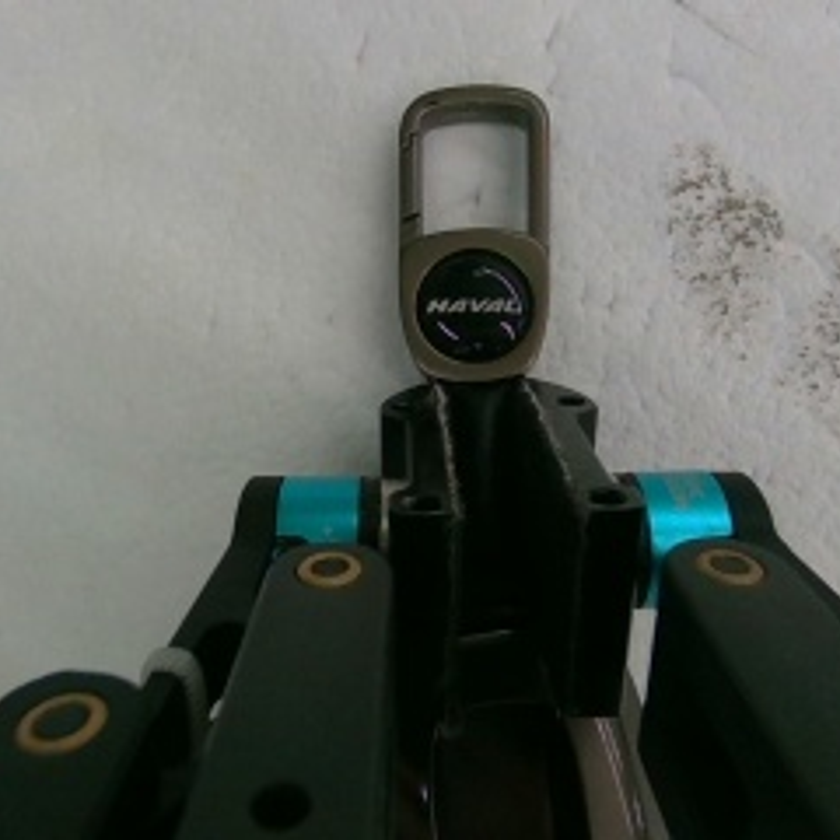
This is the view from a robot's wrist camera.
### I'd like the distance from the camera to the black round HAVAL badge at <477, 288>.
roughly 9 centimetres

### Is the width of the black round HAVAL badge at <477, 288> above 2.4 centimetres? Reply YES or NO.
NO

